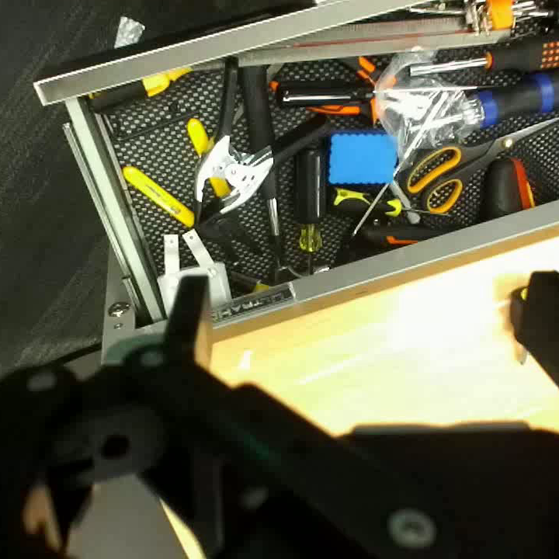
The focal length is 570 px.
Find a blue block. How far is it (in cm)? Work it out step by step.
Position in the image: (362, 150)
Edges: (329, 158), (396, 158)
Span in the image = 396 - 329 = 67 px
Real span ≈ 6.8 cm
Distance from the camera = focal length * real span / span in the image = 570 * 6.8 / 67 = 57.9 cm
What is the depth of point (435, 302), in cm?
53.2
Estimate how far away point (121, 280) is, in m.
0.553
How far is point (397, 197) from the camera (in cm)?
61.4
